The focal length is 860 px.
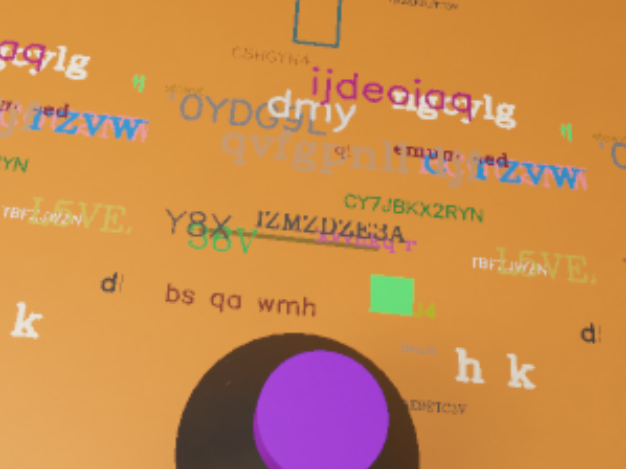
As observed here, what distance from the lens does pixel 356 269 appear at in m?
0.389

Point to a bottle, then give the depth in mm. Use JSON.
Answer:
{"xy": [298, 440], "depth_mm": 194}

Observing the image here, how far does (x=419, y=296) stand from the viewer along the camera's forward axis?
388 millimetres

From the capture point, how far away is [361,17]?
0.445m

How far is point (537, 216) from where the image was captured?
0.411 meters
